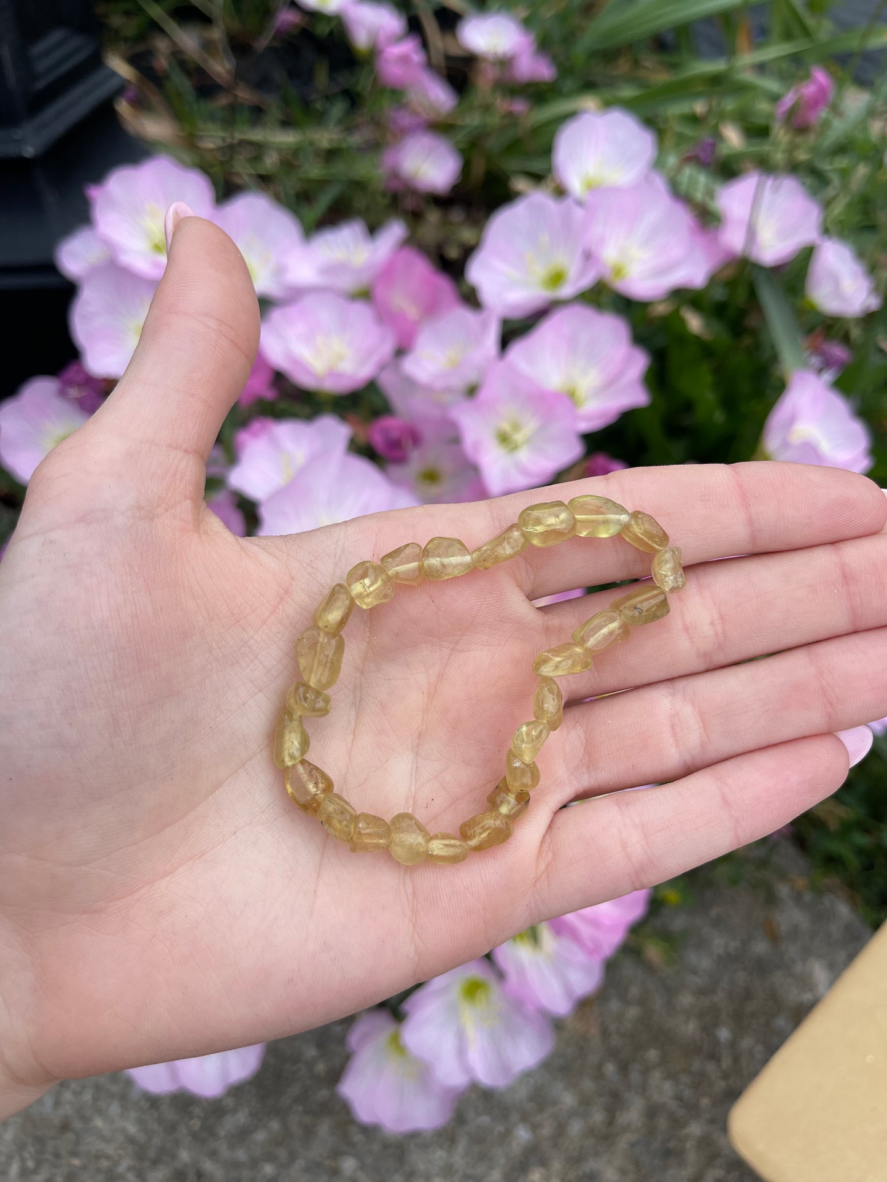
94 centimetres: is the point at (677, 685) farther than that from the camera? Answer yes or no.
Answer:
no
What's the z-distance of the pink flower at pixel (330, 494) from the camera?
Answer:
roughly 44.7 centimetres
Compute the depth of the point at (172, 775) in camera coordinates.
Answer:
roughly 39.1 centimetres
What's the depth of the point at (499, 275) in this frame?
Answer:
roughly 48.1 centimetres
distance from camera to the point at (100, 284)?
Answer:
roughly 46.4 centimetres
